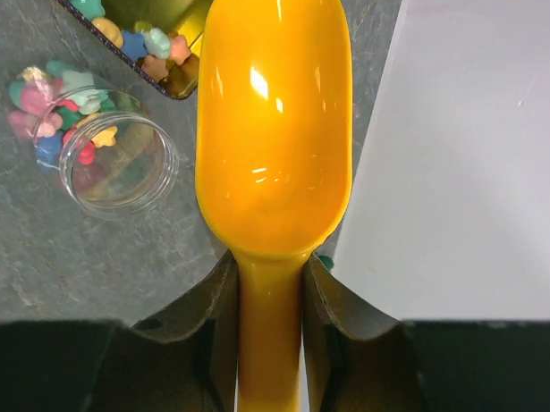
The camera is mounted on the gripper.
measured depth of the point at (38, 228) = 302 millimeters
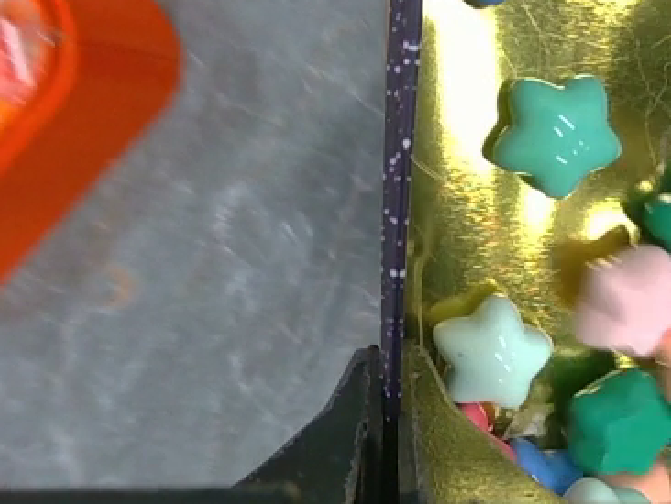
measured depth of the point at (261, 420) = 261 millimeters
